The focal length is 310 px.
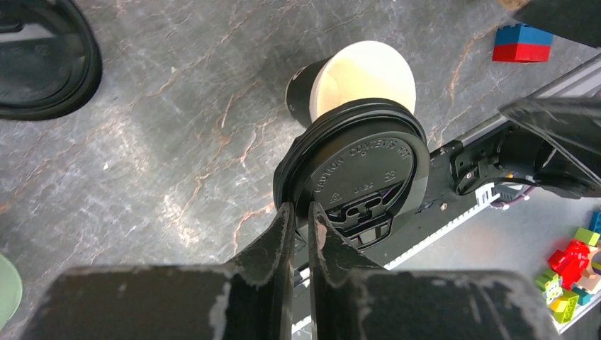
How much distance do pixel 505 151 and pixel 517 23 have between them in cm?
17.1

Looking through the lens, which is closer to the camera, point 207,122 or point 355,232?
point 355,232

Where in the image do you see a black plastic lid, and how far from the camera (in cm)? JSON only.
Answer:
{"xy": [368, 170], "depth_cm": 14.9}

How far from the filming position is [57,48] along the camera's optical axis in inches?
7.94

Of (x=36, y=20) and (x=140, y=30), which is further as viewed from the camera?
(x=140, y=30)

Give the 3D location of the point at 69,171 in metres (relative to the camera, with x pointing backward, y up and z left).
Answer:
(-0.264, -0.001, 0.206)

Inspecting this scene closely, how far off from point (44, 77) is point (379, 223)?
23.6 centimetres

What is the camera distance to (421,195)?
171mm

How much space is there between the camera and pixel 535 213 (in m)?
0.54

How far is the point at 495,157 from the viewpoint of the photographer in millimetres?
438

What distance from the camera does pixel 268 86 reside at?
12.09 inches

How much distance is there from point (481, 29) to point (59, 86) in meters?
0.45

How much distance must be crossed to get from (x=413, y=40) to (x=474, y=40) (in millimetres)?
96

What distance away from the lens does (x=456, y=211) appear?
0.46 meters

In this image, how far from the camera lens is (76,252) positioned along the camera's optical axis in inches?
11.17

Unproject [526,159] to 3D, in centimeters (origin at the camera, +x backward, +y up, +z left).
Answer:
(-40.1, 1.6, -29.2)

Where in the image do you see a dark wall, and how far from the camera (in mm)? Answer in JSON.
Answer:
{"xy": [300, 93], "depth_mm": 265}

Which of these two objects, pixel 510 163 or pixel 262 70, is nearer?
pixel 262 70

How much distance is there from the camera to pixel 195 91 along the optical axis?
0.28 metres
